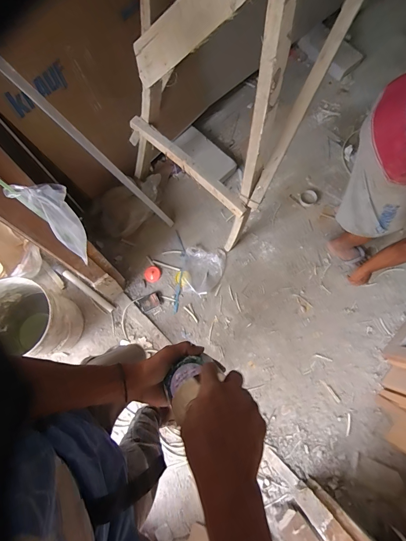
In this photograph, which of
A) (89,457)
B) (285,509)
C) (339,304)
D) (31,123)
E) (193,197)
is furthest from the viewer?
(193,197)

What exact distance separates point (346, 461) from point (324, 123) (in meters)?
1.858

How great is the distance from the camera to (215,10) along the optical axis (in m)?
0.611

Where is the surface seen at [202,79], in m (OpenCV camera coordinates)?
(-0.003, -0.739, 1.123)

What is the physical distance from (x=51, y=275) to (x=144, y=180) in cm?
68.0

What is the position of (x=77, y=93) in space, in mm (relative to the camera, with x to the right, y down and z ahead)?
(-446, -629, 1032)

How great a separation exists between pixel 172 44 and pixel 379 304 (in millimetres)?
1440

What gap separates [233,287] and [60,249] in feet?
2.891

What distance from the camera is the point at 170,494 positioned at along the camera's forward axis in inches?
49.23

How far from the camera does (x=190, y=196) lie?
1.640 m

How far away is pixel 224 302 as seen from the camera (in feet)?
4.795

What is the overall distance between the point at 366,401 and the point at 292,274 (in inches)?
26.77

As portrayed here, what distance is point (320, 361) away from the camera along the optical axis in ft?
4.575

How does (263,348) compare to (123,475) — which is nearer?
(123,475)

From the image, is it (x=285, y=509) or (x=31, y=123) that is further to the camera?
(x=285, y=509)

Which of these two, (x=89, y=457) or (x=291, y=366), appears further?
(x=291, y=366)

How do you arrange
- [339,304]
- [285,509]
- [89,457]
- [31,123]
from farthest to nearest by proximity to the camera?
[339,304], [285,509], [31,123], [89,457]

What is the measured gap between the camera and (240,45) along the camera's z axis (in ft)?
3.383

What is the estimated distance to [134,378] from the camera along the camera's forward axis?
480mm

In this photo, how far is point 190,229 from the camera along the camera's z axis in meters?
1.599

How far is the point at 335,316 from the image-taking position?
1.469 meters

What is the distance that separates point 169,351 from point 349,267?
132.0cm

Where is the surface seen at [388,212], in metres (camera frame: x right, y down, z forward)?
(0.666, -0.209, 1.044)
